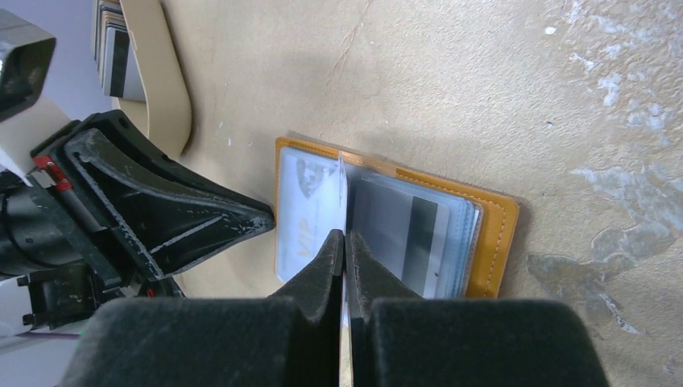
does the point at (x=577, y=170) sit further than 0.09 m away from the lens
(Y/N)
Y
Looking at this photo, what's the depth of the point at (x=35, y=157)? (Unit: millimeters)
roughly 173 mm
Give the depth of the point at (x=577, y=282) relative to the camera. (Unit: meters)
roughly 0.121 m
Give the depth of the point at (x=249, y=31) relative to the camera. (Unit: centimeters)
roughly 25.7 cm
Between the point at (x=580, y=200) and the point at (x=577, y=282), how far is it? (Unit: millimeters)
roughly 29 mm
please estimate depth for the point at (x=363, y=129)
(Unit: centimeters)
roughly 18.5 cm
